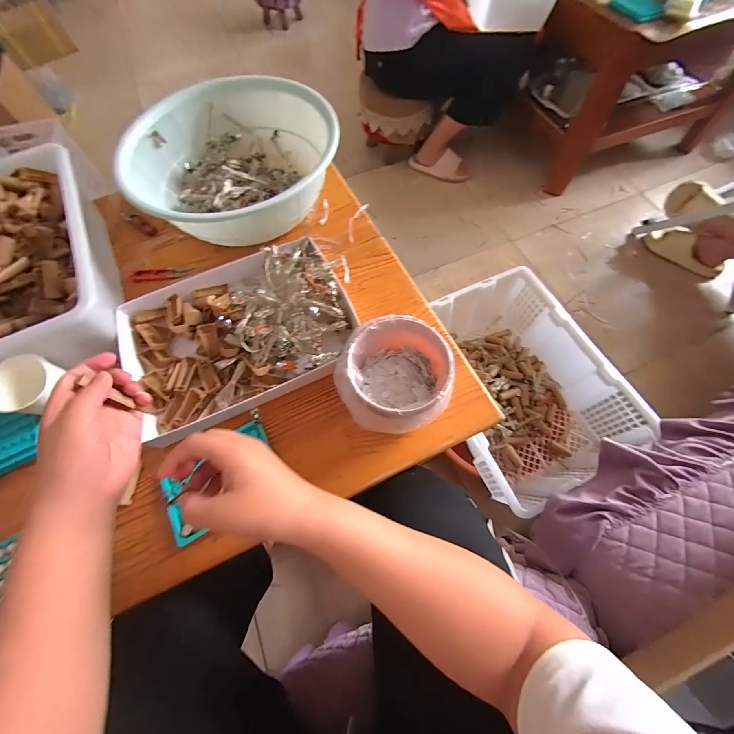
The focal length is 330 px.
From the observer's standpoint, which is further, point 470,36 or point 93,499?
point 470,36

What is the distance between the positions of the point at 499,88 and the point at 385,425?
1.443 metres

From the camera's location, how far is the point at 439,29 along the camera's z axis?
106.5cm

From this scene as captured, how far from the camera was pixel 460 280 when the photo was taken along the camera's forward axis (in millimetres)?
1171

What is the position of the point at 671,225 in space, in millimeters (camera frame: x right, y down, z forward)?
(1054, -489, 1129)

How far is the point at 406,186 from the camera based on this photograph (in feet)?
4.504

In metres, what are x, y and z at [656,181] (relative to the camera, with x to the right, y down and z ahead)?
(1.150, -0.739, 1.295)

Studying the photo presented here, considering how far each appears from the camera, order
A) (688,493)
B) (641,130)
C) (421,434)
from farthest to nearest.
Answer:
1. (641,130)
2. (688,493)
3. (421,434)

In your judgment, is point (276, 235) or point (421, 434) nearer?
point (421, 434)

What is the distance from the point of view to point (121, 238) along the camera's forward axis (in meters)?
0.587

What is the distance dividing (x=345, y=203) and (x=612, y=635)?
2.550 ft

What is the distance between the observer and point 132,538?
0.372 meters

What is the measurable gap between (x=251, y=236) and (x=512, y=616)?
0.560 metres

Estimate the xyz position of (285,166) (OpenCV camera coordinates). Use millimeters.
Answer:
(-154, -380, 618)

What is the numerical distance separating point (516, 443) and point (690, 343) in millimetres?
803

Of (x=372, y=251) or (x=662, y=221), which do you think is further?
(x=662, y=221)

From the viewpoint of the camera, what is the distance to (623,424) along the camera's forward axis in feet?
2.268

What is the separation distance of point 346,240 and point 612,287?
1.022 meters

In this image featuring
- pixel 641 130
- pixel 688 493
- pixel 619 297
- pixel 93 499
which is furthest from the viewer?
pixel 641 130

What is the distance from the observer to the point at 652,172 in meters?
1.307

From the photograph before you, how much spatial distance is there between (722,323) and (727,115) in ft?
3.054

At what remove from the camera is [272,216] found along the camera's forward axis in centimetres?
47.2

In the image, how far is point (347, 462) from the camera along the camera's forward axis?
15.50 inches
